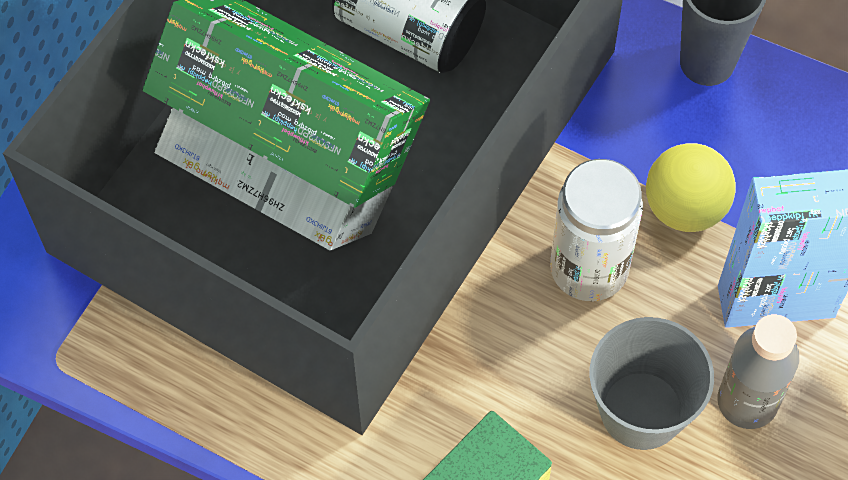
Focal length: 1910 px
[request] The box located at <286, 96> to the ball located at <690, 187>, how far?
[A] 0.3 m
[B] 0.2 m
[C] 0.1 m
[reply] [A] 0.3 m
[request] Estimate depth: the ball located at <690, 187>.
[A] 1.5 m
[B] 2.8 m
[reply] [A] 1.5 m
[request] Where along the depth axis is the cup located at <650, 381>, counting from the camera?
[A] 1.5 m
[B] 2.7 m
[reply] [A] 1.5 m
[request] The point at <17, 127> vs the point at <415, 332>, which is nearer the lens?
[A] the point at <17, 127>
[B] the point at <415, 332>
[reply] [B] the point at <415, 332>
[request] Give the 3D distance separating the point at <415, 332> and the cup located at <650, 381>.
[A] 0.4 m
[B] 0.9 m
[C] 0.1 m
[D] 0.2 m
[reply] [D] 0.2 m
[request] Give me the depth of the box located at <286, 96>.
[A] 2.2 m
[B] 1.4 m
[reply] [B] 1.4 m
